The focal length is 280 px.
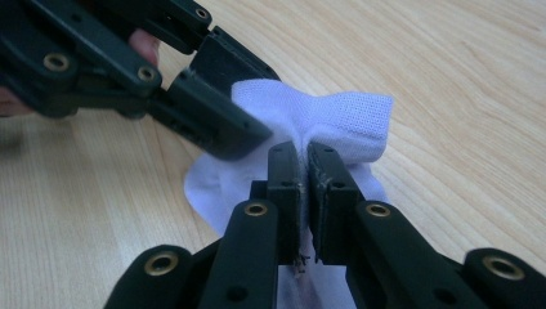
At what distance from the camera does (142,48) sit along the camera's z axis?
0.138 metres

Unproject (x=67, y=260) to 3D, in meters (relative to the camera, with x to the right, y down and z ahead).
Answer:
(-0.102, 0.053, 0.139)

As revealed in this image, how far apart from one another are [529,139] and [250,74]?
0.173 m

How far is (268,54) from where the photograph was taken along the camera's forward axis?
217 mm

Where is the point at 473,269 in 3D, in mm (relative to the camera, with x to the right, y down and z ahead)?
(38, 22, 53)

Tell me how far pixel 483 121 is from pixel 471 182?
0.047 m

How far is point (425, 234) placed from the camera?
0.139m

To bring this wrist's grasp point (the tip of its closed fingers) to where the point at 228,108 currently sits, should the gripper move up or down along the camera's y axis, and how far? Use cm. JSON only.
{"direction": "up", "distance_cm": 2.1}

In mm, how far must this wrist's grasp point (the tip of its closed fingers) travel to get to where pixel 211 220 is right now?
56

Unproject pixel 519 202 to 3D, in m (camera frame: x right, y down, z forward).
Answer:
(0.129, 0.025, 0.146)

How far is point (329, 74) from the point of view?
202mm

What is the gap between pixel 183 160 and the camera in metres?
0.168

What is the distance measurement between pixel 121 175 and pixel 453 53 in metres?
0.245

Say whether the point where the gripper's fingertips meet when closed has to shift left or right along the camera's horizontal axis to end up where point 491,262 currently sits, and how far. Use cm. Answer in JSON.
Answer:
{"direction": "right", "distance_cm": 3.4}

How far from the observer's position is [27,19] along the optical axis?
3.33 inches

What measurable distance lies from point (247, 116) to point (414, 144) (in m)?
0.119

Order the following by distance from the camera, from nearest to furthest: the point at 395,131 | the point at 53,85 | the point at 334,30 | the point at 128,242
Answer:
the point at 53,85 < the point at 128,242 < the point at 395,131 < the point at 334,30

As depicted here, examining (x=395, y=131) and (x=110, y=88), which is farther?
(x=395, y=131)

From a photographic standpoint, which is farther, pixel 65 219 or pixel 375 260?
pixel 65 219

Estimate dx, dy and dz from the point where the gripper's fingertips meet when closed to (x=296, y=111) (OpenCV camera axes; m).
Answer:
(-0.001, -0.021, -0.017)

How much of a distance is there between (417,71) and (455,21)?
0.074 metres

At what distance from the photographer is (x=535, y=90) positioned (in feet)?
0.609

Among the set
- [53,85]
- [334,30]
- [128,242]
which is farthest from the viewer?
[334,30]

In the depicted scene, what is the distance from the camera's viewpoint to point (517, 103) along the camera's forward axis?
18.1 centimetres

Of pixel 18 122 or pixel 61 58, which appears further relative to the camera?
pixel 18 122

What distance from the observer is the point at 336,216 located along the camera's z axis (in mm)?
74

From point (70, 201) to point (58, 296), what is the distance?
50 millimetres
